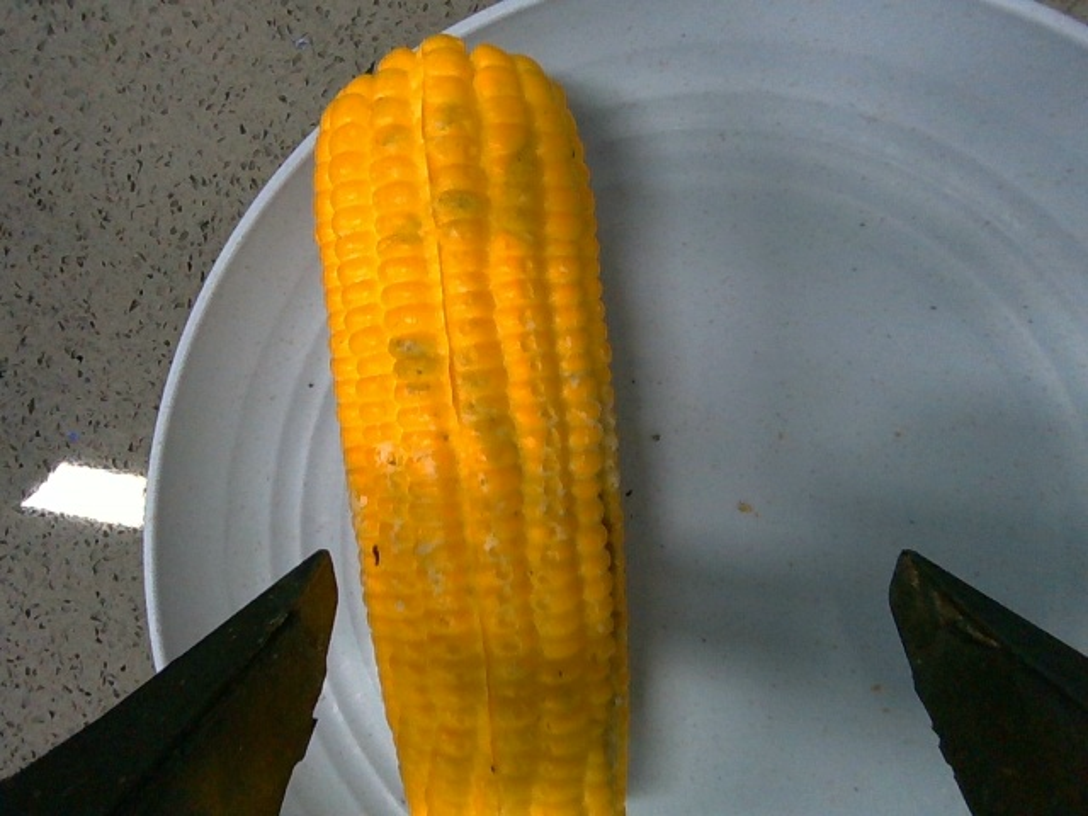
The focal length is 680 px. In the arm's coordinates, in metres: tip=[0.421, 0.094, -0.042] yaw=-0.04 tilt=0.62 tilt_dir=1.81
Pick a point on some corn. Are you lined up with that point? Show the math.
Corn: at (468, 427)
Going straight down, the gripper lands at: (603, 561)
Error right in the image ≈ -0.020 m
Error up in the image ≈ 0.020 m
Image right, in the arm's axes = (cos(yaw), sin(yaw)) = (cos(-0.04), sin(-0.04)) = (0.999, -0.040)
Image up, in the arm's axes = (-sin(yaw), cos(yaw)) = (0.040, 0.999)
Move = error right * image right + error up * image up = -0.020 * (0.999, -0.040) + 0.020 * (0.040, 0.999) = (-0.019, 0.021) m
Goal = tip + move = (0.421, 0.094) + (-0.019, 0.021) = (0.402, 0.115) m
Distance to move = sqrt((-0.019)^2 + 0.021^2) = 0.028 m
Lined up (within 0.02 m)? 0.028 >= 0.02, so no
